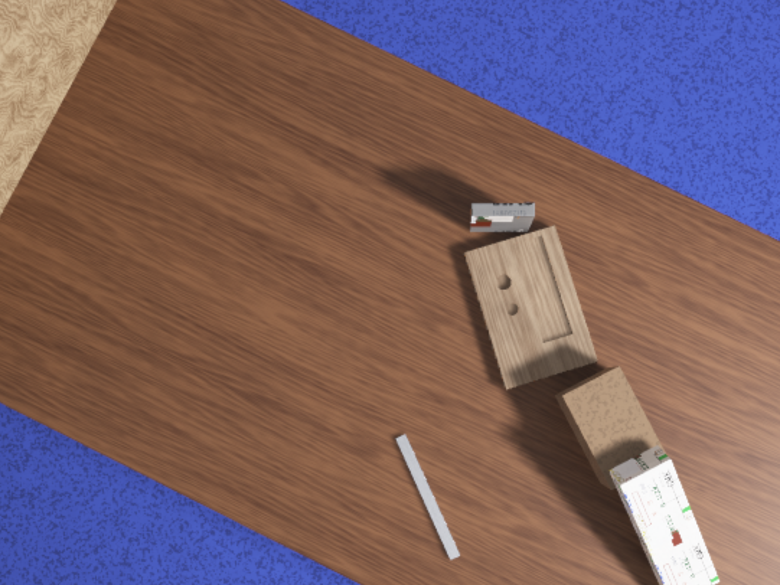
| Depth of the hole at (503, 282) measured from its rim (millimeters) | 6 |
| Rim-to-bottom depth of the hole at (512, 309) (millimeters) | 5 |
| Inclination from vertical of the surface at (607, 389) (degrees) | 90 |
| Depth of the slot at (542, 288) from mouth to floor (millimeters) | 4 |
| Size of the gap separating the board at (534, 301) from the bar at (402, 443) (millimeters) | 115 |
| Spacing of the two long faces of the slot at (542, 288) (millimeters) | 32 |
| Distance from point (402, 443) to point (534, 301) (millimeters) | 201 |
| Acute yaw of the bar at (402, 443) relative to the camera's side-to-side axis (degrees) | 66 |
